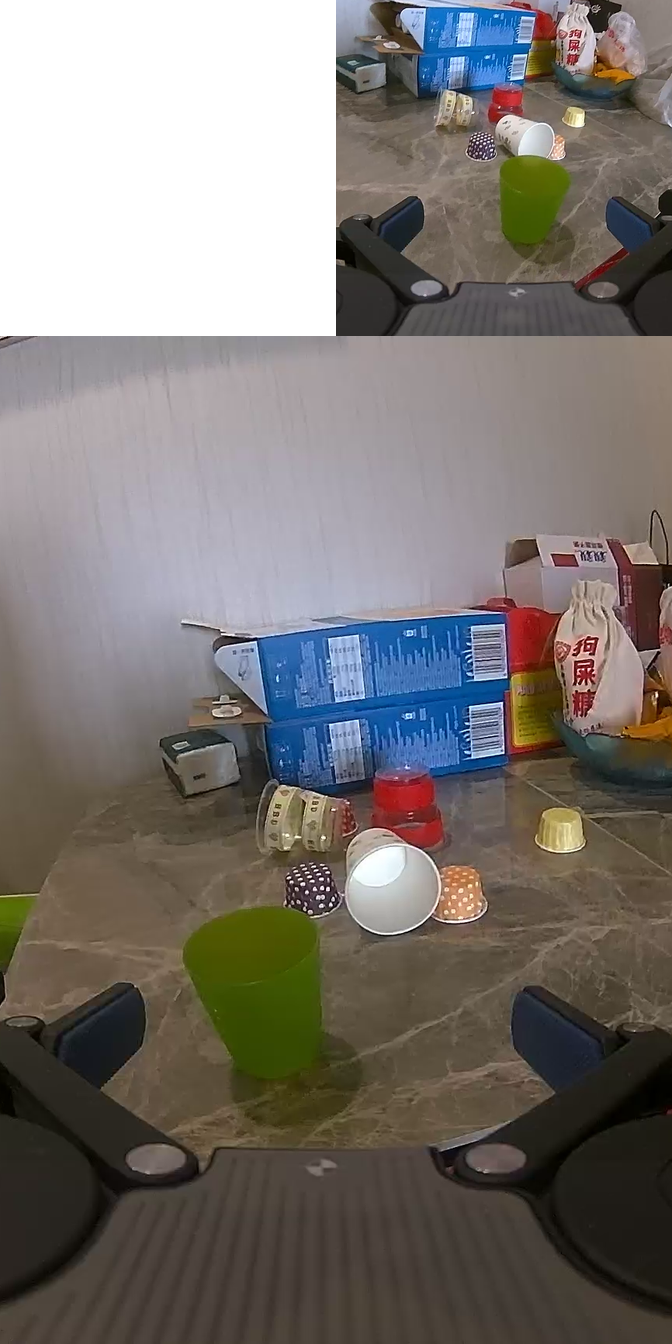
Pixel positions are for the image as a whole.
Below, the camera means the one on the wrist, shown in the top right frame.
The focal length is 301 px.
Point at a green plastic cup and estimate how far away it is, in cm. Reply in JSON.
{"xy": [532, 200], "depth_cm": 28.6}
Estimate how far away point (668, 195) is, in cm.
16.4
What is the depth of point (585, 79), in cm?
72.4
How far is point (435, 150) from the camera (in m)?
0.474
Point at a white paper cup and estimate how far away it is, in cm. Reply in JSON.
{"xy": [526, 136], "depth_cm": 43.8}
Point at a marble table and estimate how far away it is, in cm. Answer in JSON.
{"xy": [374, 151], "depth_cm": 44.4}
